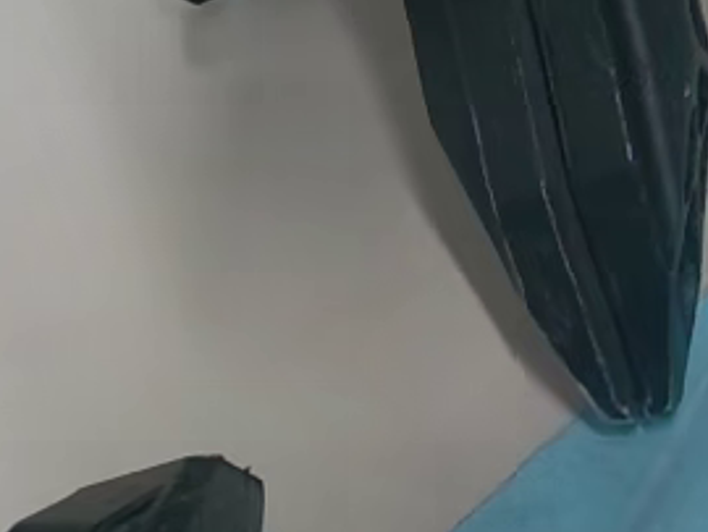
distance from camera to the spot at column 617, row 242? [centimetres] roughly 10.6 centimeters
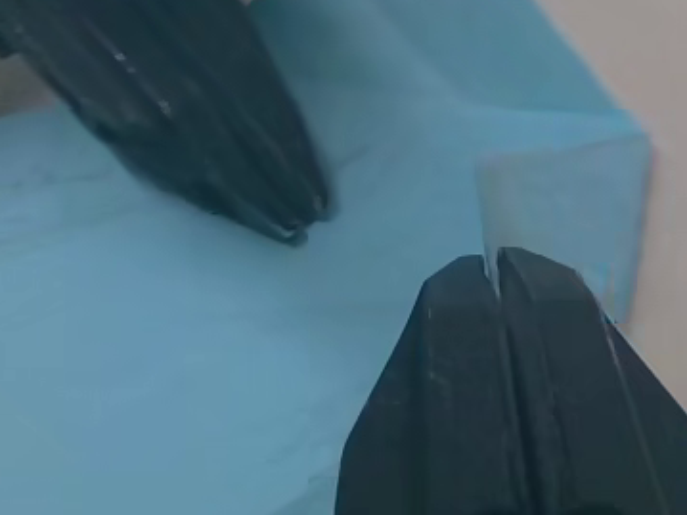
distance from camera to the spot at column 161, row 150? [centimetres] roughly 12.5 centimeters
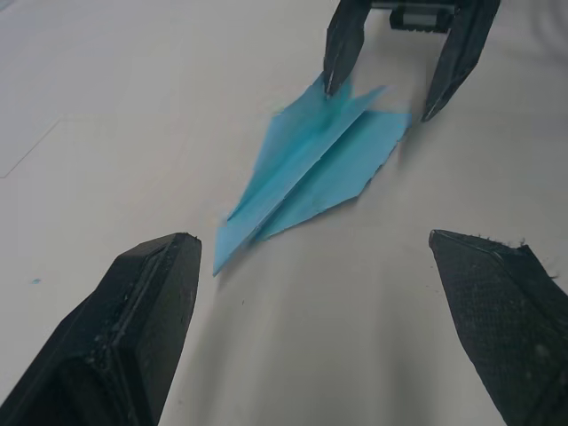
distance from camera to the spot at column 396, row 102? [centimetres] roughly 22.4 centimeters
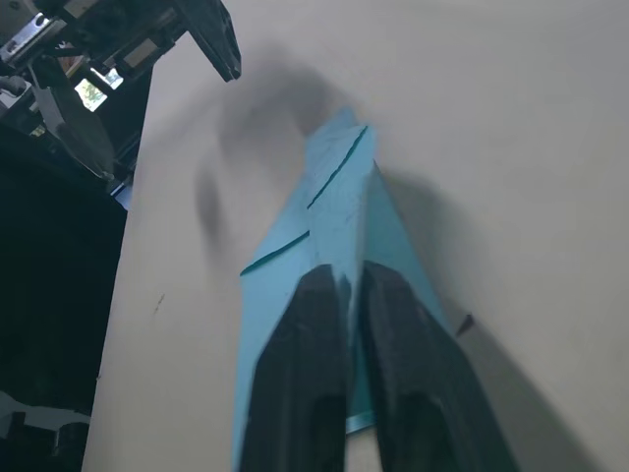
distance from camera to the spot at column 222, row 168? [centimetres] roughly 23.4 centimeters
